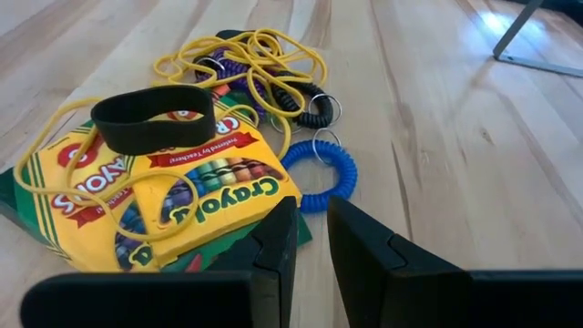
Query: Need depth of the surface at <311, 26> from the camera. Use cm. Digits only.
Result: 31.3
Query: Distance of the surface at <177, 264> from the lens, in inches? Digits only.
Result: 4.8
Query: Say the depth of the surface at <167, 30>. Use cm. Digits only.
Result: 26.3
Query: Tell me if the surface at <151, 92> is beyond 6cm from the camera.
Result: yes
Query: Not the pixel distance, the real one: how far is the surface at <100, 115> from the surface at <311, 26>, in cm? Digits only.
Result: 24.0
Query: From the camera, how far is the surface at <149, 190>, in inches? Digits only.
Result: 5.3
